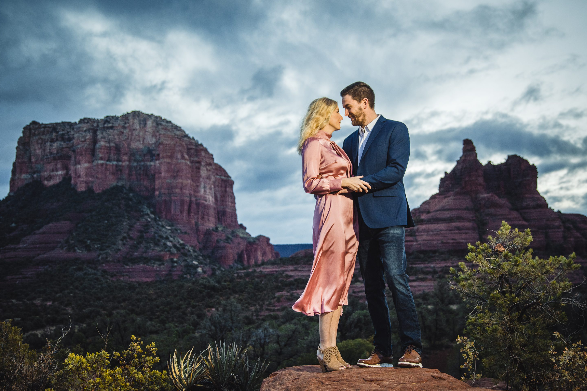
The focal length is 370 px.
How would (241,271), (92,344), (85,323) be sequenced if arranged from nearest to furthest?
1. (92,344)
2. (85,323)
3. (241,271)

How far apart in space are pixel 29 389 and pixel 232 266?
2607 inches

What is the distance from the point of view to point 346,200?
3460mm

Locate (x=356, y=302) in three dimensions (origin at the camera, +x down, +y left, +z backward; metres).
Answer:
(6.11, -3.63, -21.34)

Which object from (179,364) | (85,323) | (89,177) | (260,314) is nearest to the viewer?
(179,364)

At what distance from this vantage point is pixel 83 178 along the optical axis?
65323mm

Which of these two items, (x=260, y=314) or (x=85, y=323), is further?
(x=260, y=314)

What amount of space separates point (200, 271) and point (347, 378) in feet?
175

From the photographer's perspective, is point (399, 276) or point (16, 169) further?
point (16, 169)

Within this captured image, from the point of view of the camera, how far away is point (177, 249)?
189 ft

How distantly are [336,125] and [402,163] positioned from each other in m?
0.73

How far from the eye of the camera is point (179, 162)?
72.5 m

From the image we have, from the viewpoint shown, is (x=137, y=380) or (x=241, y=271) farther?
(x=241, y=271)

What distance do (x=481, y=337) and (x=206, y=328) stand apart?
12402 mm

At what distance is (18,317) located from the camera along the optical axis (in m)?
23.6

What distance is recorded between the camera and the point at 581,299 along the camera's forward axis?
804 centimetres

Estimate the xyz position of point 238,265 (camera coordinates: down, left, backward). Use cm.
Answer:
(1367, 1064, -7303)

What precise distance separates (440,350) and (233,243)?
208ft

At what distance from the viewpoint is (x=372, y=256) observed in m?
3.54

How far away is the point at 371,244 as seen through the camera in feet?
11.6

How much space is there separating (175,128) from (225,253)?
2807cm

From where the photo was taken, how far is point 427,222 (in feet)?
178

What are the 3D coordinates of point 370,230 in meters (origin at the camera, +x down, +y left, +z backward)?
(0.33, -0.71, -3.46)
